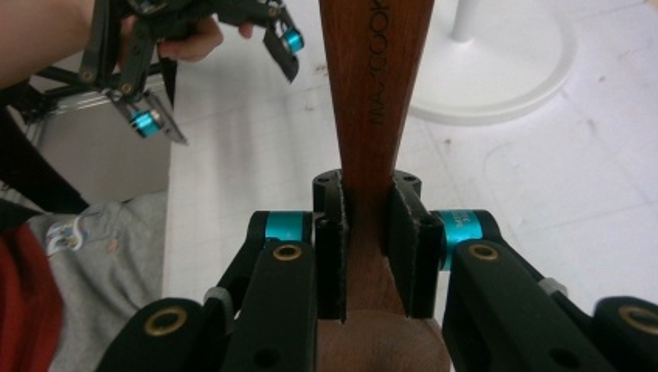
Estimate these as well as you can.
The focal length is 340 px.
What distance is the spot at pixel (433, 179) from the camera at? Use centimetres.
roughly 27.8 cm
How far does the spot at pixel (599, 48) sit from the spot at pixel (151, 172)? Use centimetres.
roughly 124.3 cm
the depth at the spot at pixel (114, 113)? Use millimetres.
roughly 1369 mm
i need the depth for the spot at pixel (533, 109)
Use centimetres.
roughly 29.3 cm
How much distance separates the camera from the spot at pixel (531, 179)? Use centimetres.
roughly 26.5 cm
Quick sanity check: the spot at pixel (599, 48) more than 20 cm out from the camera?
yes
